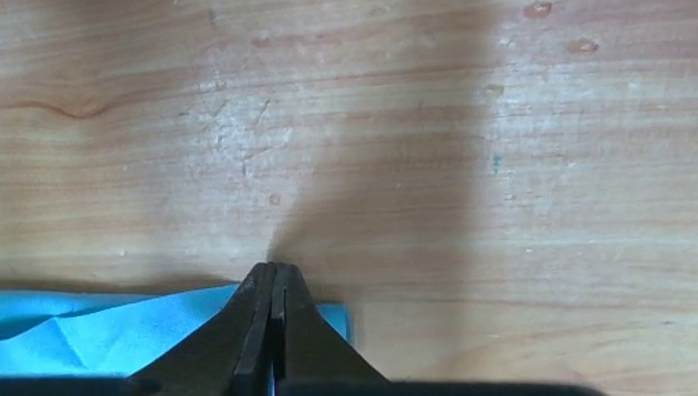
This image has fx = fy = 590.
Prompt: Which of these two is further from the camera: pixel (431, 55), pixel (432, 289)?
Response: Pixel (432, 289).

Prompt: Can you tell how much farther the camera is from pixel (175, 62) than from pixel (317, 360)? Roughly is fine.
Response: 5 cm.

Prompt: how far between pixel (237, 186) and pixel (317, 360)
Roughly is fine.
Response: 7 cm.

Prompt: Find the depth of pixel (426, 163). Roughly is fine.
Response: 13 cm.

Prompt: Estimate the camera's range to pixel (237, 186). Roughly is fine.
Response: 14 cm.

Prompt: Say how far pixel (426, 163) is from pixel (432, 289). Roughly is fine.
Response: 3 cm.

